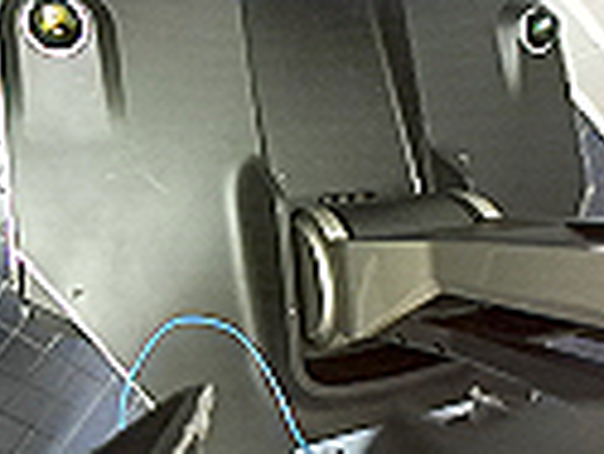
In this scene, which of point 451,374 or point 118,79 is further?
point 451,374

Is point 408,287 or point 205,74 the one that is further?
point 205,74

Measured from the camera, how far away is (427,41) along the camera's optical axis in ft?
1.667

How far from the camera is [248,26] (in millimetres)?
481

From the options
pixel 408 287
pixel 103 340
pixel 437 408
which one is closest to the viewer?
pixel 408 287

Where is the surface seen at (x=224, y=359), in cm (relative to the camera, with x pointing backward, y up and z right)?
(-37.8, -11.9, -6.9)

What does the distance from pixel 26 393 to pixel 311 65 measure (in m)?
0.588

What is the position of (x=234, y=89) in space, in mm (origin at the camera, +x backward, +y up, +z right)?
(-418, 133, -66)

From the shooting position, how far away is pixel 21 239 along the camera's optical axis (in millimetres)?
330

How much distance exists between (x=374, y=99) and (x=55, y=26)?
1.094 feet

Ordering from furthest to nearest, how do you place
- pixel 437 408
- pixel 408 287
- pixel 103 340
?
pixel 437 408, pixel 103 340, pixel 408 287

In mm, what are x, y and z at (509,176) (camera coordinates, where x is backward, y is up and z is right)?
(-523, 57, 235)

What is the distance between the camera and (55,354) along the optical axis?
1.930 ft

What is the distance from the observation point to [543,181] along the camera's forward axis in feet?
1.773

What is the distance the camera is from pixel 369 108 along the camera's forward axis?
1.665 ft

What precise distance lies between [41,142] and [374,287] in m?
0.295

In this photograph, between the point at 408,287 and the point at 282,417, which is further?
the point at 282,417

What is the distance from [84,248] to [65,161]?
0.076 metres

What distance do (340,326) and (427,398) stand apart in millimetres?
183

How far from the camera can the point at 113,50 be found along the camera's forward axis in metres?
0.379

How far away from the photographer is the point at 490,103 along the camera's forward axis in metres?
0.526

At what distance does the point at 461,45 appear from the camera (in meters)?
0.524

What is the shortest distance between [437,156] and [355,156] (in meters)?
0.087
